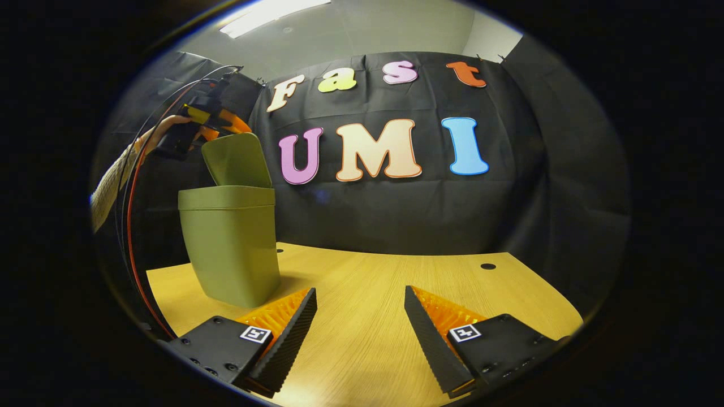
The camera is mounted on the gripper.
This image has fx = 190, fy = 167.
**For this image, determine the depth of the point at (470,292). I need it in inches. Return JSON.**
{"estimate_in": 13.8}

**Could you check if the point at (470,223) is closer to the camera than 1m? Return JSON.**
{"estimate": true}

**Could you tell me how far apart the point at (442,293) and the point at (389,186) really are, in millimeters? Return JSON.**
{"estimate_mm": 520}

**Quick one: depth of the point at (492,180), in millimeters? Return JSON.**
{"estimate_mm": 594}

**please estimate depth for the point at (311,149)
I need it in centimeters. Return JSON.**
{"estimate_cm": 86.8}

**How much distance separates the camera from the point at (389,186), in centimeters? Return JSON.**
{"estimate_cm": 74.9}

